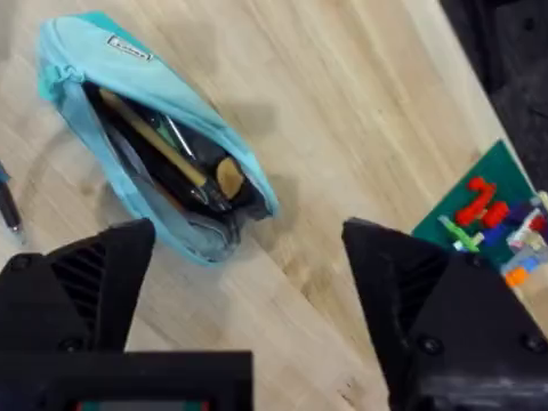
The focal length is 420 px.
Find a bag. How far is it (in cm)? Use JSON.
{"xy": [110, 85], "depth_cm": 27.2}
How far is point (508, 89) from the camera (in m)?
1.54
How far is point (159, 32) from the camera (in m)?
0.37
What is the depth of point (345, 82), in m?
0.43
